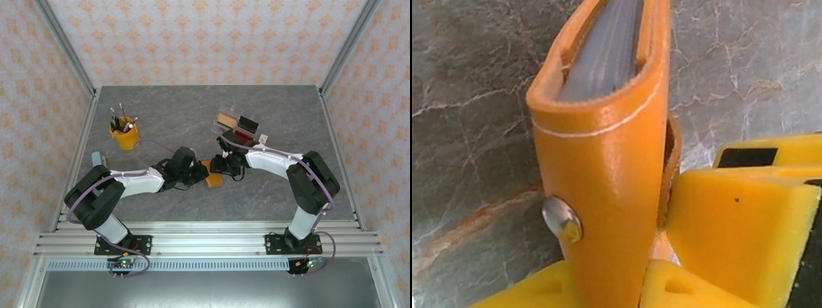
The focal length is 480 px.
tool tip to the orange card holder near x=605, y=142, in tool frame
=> left 0.001 m, up 0.043 m, back 0.018 m
